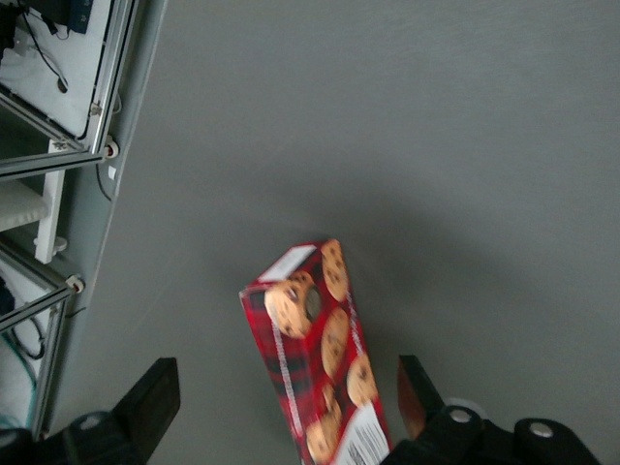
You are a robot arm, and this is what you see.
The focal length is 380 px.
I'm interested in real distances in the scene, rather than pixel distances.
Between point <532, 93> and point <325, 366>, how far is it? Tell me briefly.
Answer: It comes to 230 mm.
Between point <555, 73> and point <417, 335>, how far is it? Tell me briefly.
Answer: It comes to 213 mm.
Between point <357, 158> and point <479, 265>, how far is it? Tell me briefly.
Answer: It comes to 123 mm.
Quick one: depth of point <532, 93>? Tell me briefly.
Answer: Around 239 mm.
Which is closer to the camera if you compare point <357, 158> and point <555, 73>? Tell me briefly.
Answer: I'd say point <555, 73>.
